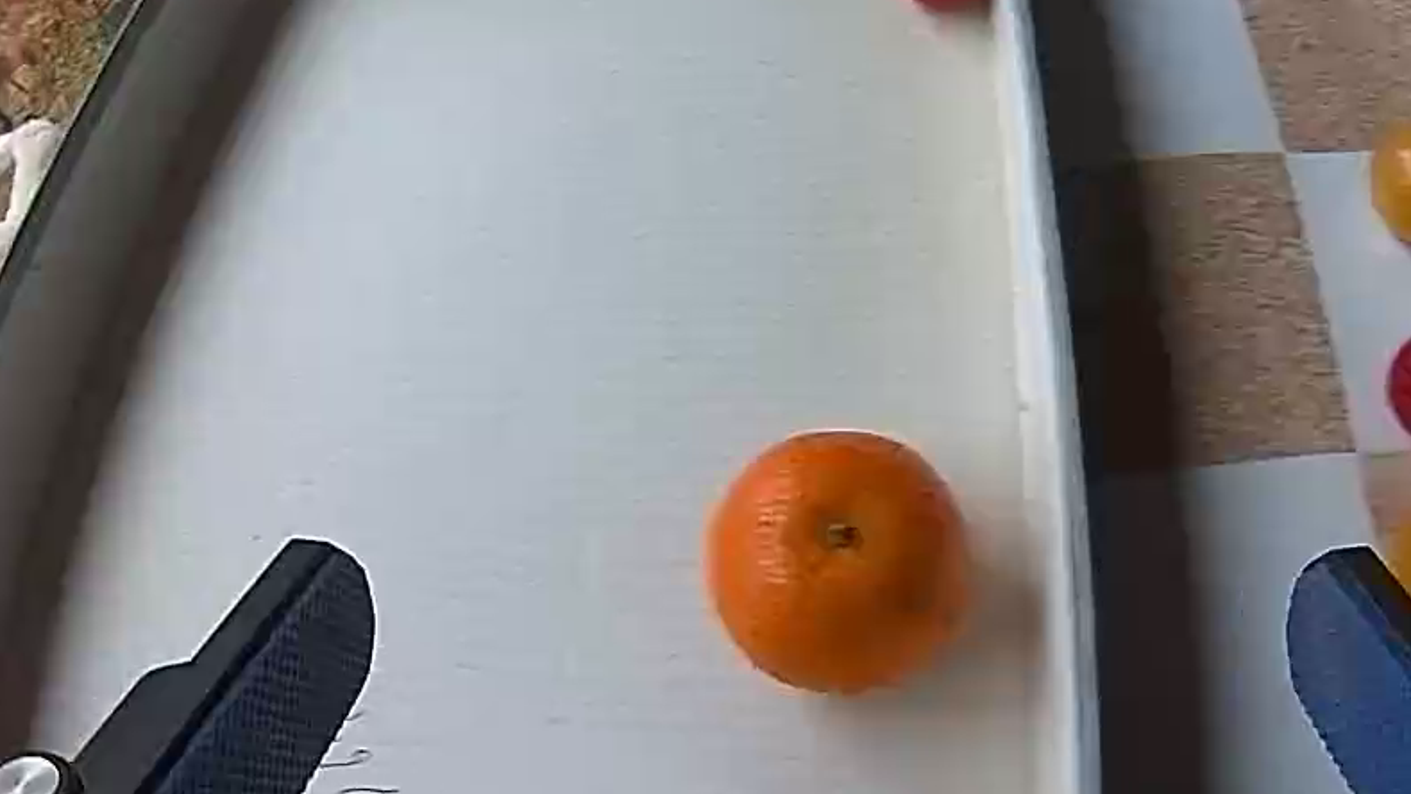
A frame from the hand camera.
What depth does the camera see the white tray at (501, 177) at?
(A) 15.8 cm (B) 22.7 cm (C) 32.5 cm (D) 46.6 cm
B

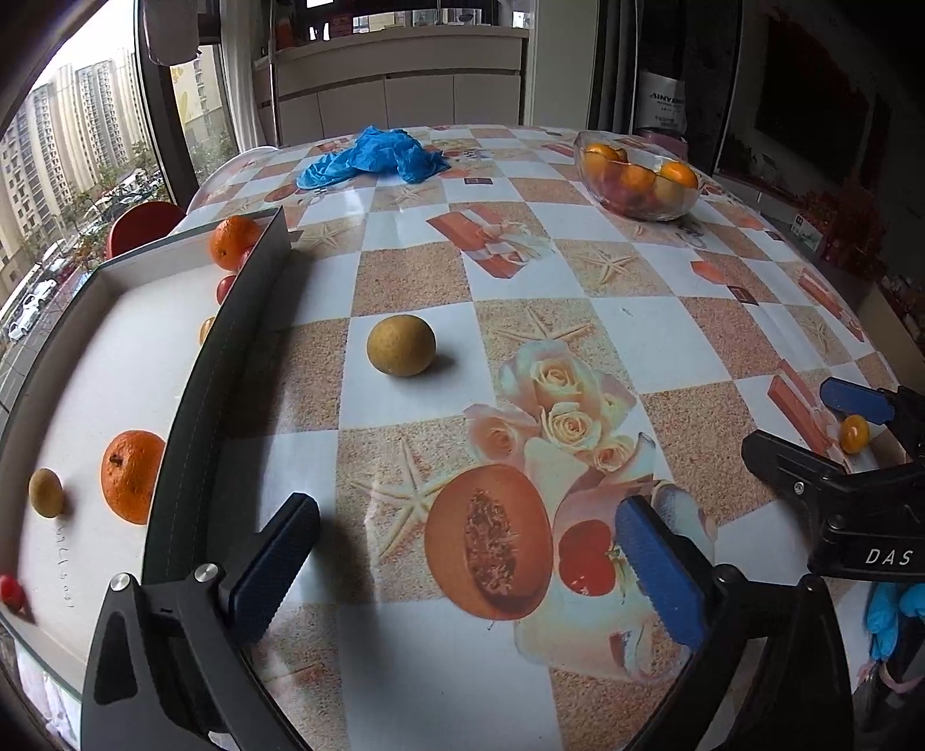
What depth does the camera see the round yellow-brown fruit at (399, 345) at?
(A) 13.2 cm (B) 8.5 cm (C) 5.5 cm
A

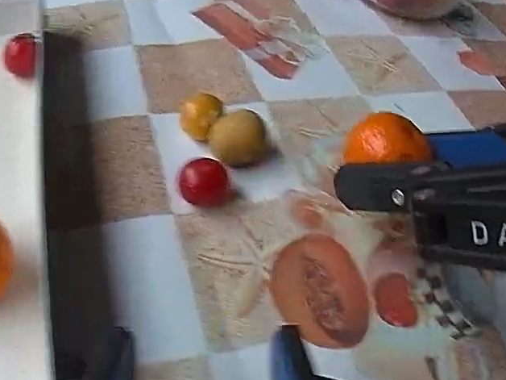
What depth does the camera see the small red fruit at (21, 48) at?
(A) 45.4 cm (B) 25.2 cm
B

